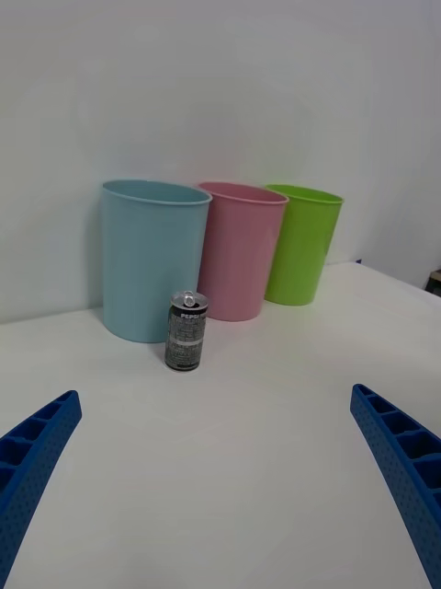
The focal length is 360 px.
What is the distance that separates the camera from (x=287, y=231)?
2.259 feet

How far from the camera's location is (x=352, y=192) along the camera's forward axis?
3.117ft

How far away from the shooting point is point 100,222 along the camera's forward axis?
58.9 centimetres

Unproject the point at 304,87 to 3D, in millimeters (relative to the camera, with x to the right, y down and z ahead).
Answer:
(170, -415, 714)

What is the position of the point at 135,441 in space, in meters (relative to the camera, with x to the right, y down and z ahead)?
(-0.089, 0.154, 0.384)

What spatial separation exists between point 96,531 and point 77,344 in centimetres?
29.4

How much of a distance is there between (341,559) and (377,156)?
3.040 ft

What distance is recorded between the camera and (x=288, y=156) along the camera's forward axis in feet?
2.521

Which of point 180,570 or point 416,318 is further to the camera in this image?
point 416,318

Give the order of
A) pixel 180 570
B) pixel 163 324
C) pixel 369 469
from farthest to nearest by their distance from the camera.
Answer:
pixel 163 324, pixel 369 469, pixel 180 570

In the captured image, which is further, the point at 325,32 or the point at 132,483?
the point at 325,32

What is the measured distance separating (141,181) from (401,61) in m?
0.711

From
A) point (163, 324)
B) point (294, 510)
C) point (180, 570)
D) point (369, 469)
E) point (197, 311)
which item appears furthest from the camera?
point (163, 324)

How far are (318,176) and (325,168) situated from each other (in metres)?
0.027

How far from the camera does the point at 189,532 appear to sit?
0.997ft

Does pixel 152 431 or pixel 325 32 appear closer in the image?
pixel 152 431

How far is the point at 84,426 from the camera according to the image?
1.297 ft

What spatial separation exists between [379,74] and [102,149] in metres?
0.672

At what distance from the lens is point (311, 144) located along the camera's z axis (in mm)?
791

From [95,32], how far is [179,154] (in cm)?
20.3

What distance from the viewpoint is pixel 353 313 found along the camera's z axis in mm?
765

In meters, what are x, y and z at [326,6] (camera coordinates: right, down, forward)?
(0.201, -0.541, 0.670)

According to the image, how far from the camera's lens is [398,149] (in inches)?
38.82
